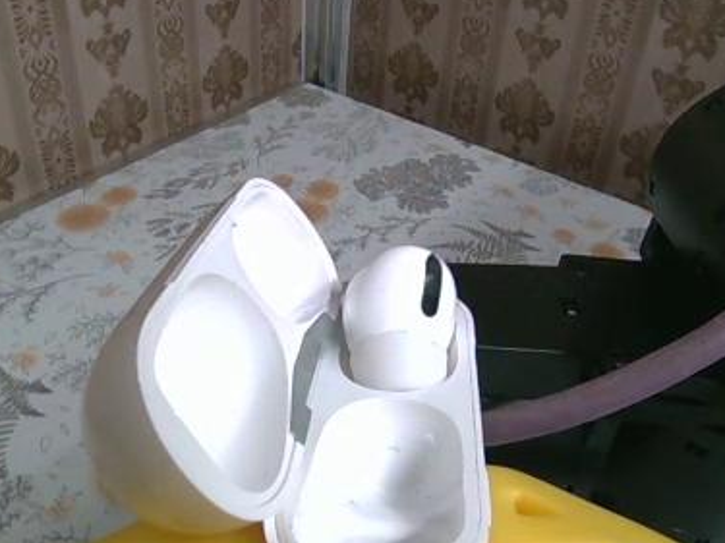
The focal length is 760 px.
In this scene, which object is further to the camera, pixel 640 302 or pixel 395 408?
pixel 640 302

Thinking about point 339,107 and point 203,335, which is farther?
point 339,107

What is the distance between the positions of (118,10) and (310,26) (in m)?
0.27

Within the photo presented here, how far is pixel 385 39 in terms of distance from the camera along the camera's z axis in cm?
85.3

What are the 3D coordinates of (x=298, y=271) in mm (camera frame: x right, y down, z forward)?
(-9, 0, 105)

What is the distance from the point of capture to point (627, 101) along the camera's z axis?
2.343ft

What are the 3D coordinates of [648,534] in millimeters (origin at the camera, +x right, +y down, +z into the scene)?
(27, 25, 72)

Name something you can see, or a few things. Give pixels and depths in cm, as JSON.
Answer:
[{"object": "white charging case", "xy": [383, 497], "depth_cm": 7.7}]

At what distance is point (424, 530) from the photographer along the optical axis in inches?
2.83

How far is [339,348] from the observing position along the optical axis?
0.317 feet

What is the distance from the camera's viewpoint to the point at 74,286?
54.5 cm

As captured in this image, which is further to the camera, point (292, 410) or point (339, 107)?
point (339, 107)

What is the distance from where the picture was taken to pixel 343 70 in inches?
35.61

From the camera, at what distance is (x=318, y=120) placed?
78.5 cm

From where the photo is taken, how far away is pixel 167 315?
7.0 cm

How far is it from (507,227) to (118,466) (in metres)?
0.60

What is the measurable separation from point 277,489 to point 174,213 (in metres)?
0.58

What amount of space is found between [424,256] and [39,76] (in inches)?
24.19
